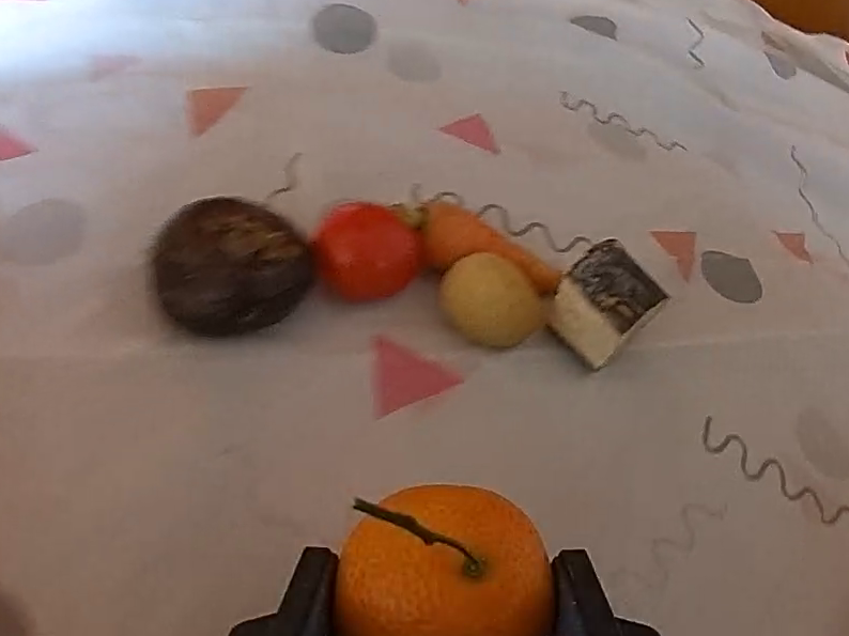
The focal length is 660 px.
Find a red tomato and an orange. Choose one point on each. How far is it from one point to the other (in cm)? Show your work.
Red tomato: at (367, 253), depth ≈ 17.7 cm
Orange: at (437, 635), depth ≈ 9.5 cm
Difference in the image plane ≈ 7.8 cm
Depth difference = 17.7 − 9.5 = 8.2 cm
Total distance = √(difference in the image plane² + depth difference²) = √(7.8² + 8.2²) = 11.3 cm
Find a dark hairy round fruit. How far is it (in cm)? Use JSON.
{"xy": [230, 268], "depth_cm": 15.8}
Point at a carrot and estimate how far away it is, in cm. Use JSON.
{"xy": [456, 229], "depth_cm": 19.3}
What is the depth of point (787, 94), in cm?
33.9
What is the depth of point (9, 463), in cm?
13.2
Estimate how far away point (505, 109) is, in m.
0.269
